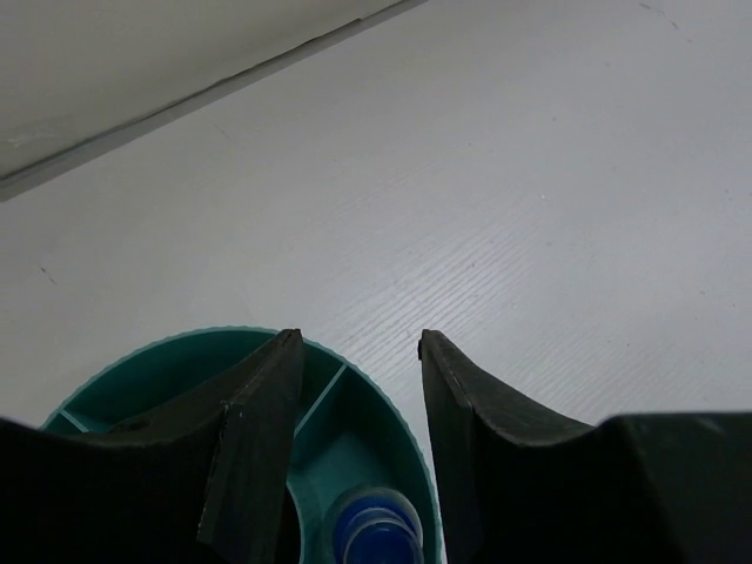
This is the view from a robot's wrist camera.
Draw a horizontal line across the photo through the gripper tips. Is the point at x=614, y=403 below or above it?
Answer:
The point at x=614, y=403 appears below the gripper tips in the photo.
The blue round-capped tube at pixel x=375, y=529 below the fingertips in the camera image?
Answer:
Yes.
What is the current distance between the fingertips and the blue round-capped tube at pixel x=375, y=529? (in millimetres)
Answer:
57 mm in a straight line.
